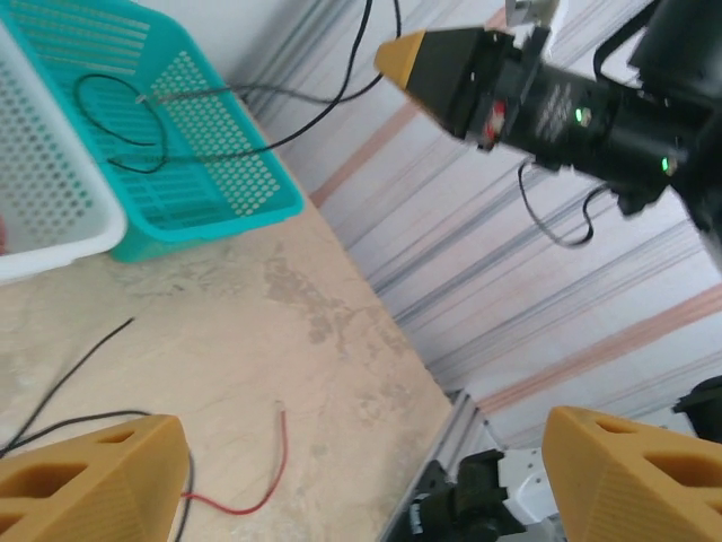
Which one is more distant from the lens: point (x=323, y=306) or point (x=329, y=27)? Reply in plain English.
Point (x=329, y=27) is the farther one.
What's the z-distance of the bare worktop at pixel (x=339, y=339) from the camera? Reply in plain English.
That's 66.8 centimeters.
How far is point (x=329, y=27) from the bare worktop at pixel (x=339, y=339)? Reply in plain English.
About 57.1 centimeters.
distance from point (x=117, y=197) to point (x=323, y=306)? Reply in plain English.
Estimated: 35.8 centimeters.
Which is closest to the camera between point (x=592, y=242) and point (x=117, y=197)? Reply in plain English.
That's point (x=117, y=197).
